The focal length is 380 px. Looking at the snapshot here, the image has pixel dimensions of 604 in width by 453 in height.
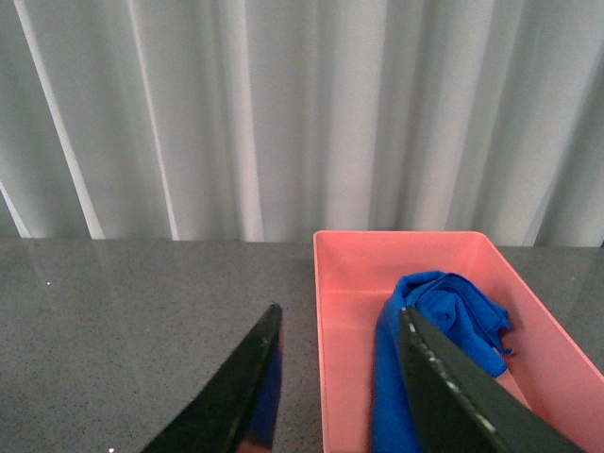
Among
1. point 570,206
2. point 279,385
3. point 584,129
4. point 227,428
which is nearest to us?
point 227,428

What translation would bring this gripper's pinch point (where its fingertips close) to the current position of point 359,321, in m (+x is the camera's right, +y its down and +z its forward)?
(0.071, 0.103, 0.421)

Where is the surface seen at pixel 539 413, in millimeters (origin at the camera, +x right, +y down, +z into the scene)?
(252, 194, 395)

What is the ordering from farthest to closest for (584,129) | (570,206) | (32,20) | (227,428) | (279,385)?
(570,206), (584,129), (32,20), (279,385), (227,428)

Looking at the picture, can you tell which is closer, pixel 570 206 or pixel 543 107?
pixel 543 107

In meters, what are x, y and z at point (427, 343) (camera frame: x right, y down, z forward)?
(0.027, 0.024, 0.081)

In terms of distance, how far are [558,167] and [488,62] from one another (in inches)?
8.58

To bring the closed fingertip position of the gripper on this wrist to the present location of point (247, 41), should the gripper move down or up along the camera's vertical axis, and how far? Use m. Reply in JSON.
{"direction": "up", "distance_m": 0.296}

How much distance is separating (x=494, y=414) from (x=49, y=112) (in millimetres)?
743

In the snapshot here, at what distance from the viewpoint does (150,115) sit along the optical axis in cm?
59.7

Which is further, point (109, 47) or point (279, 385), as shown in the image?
point (109, 47)

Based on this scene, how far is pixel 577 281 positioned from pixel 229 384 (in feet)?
2.319

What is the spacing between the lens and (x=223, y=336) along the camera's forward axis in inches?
19.74

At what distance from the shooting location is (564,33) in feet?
1.733

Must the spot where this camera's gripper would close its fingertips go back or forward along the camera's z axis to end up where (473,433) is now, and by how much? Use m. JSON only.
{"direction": "back", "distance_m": 0.039}

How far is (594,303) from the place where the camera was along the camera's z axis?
0.556m

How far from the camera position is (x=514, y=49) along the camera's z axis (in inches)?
22.10

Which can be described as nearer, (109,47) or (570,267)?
(109,47)

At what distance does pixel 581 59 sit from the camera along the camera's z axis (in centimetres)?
53.1

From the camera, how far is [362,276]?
1.867 ft

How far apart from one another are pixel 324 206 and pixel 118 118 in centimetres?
38.9

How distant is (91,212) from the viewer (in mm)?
698

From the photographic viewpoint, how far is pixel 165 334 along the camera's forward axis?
1.654ft

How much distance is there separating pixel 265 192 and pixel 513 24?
45.5cm

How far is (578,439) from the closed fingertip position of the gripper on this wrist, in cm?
38.7

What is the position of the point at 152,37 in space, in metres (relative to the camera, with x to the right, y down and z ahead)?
(-0.218, -0.283, 0.543)

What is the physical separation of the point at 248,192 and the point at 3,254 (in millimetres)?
463
